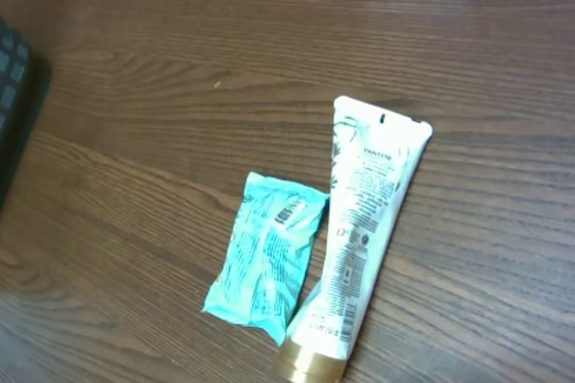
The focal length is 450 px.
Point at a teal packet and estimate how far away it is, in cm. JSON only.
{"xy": [255, 288], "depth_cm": 35.1}
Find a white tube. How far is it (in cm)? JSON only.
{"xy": [382, 138], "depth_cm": 31.5}
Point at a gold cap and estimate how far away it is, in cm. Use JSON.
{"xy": [315, 371], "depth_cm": 30.3}
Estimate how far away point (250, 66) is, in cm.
43.9
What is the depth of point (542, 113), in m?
0.304
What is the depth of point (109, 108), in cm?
53.1
